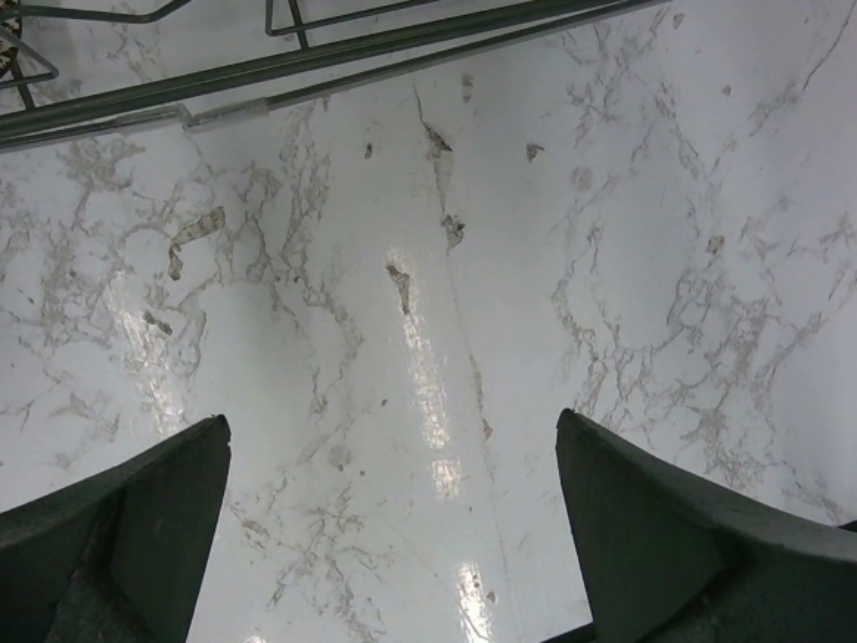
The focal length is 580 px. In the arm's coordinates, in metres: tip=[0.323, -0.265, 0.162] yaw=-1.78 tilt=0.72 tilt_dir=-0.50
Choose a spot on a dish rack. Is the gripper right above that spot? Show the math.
Dish rack: at (151, 103)
Where the gripper would land: (324, 337)
Error right in the picture ~ -0.073 m
Error up in the picture ~ 0.107 m
Picture right, in the arm's axes = (cos(yaw), sin(yaw)) = (cos(-1.78), sin(-1.78)) = (-0.208, -0.978)
Picture up, in the arm's axes = (-sin(yaw), cos(yaw)) = (0.978, -0.208)
Move = error right * picture right + error up * picture up = -0.073 * (-0.208, -0.978) + 0.107 * (0.978, -0.208) = (0.120, 0.049) m
New position = tip + move = (0.323, -0.265) + (0.120, 0.049) = (0.443, -0.216) m
Length of the move = sqrt(0.120**2 + 0.049**2) = 0.130 m
Lined up (within 0.02 m)? 0.130 >= 0.02, so no
